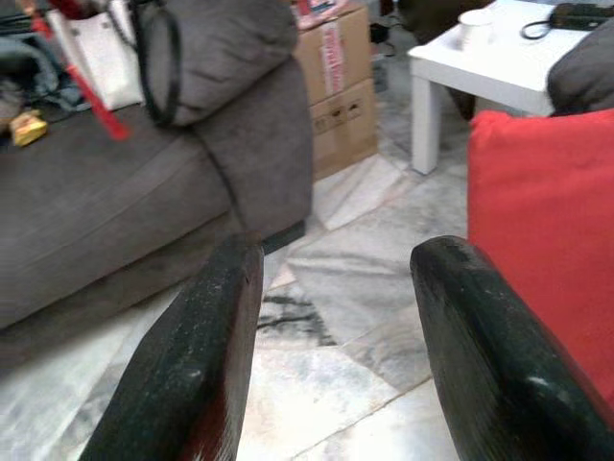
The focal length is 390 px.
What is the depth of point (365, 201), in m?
1.03
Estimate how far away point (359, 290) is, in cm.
86.8
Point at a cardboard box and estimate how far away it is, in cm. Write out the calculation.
Pixel: (333, 52)
Edge pixels: (324, 24), (352, 86)
Size in the image = sqrt((352 - 324)^2 + (86 - 24)^2) = 68 px
Real size ≈ 16.5 cm
Depth = focal length * real size / size in the image = 390 * 16.5 / 68 = 94.6 cm
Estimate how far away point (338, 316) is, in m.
0.84
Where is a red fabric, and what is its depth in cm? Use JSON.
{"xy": [540, 172], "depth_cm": 35.1}
